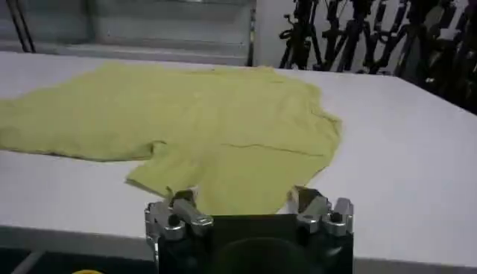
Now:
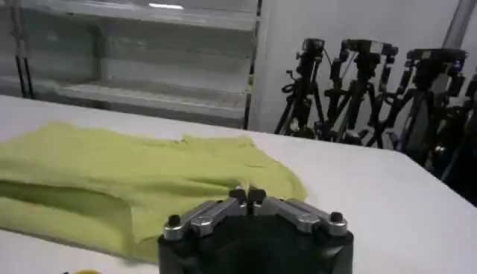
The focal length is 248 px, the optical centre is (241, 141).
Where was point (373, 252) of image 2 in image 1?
[378, 133]
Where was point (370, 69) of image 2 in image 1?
[366, 7]
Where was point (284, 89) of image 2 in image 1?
[281, 36]
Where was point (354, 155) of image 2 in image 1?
[356, 81]
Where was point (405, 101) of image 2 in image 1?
[398, 38]
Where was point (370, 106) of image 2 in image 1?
[365, 46]
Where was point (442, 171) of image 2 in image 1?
hidden
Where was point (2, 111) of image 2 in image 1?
[34, 65]
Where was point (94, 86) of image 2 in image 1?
[93, 46]
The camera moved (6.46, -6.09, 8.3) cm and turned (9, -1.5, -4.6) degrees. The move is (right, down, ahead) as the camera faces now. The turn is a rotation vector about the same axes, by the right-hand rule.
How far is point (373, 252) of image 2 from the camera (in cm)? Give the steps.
Same point in image 1: (378, 133)
Lens distortion: small
Without the rotation = (378, 133) rotated by (-9, 1.5, 4.6) degrees = (387, 184)
Shift in y = 184 - 252 = -68 px
Pixels from centre = 184 - 141 = 43 px
Depth = (focal length · move down - pixels from centre · move ahead) / shift = (248 · (-6.09) - 43 · 8.3) / (-68) = (-1510.32 - 356.9) / (-68) = -1867.22 / (-68) = 27.5 cm
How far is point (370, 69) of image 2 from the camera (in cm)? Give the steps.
Same point in image 1: (366, 7)
Lens distortion: small
Without the rotation = (366, 7) rotated by (-9, 1.5, 4.6) degrees = (374, 62)
Shift in y = 62 - 69 = -7 px, too small to triangulate
Depth ≈ 108.7 cm
